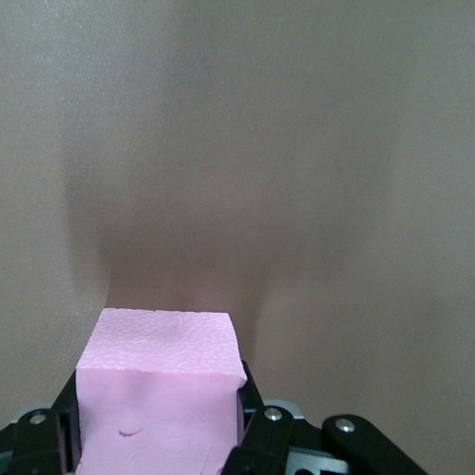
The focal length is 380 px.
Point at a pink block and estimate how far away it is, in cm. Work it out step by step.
Pixel: (160, 375)
Edge pixels: (77, 391), (236, 391)
Size in the image = 236 - 77 = 159 px
Actual size: about 5.0 cm
Depth = focal length * actual size / size in the image = 380 * 5.0 / 159 = 11.9 cm
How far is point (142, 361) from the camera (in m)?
0.124
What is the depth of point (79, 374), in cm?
11.8
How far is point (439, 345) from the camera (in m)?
0.198
